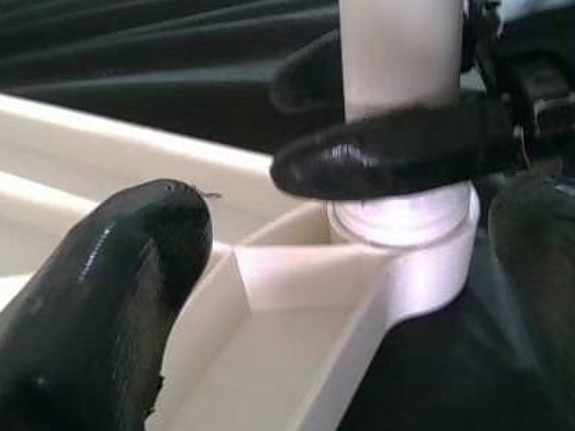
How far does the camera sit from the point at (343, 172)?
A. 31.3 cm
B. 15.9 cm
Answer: B
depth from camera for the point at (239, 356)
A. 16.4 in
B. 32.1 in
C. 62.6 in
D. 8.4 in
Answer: D
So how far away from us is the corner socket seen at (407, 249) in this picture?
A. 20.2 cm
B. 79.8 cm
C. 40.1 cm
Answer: A
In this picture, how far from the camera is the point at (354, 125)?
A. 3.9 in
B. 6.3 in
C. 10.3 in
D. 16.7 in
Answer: B
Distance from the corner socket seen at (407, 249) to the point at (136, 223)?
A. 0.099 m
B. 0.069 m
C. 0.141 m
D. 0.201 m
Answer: C
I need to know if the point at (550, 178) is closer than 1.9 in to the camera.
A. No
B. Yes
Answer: A
